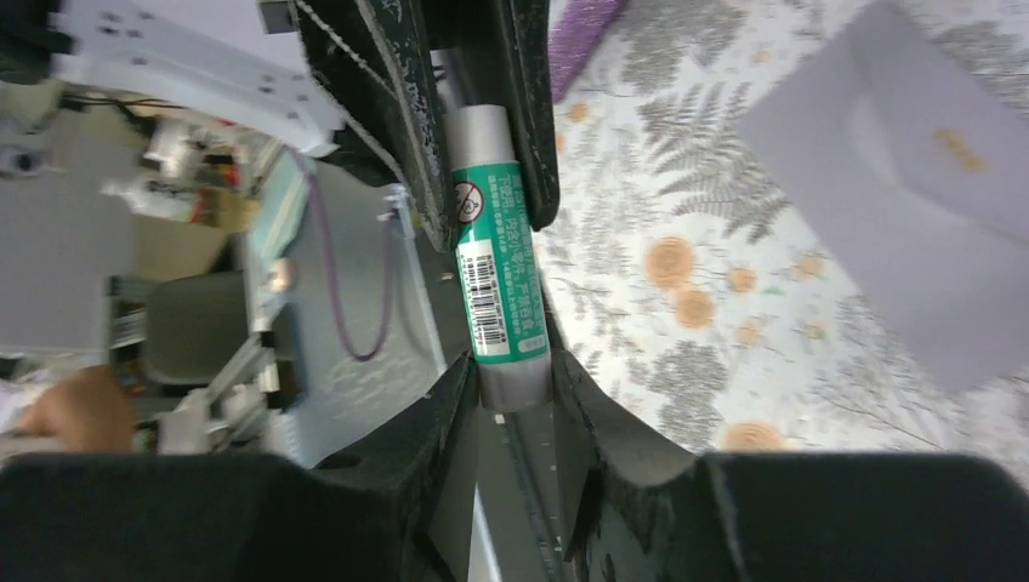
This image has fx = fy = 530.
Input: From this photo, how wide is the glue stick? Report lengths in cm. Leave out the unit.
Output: 1.8
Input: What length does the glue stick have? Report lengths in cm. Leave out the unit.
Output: 7.3
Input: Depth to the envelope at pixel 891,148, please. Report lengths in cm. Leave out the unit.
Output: 31.0
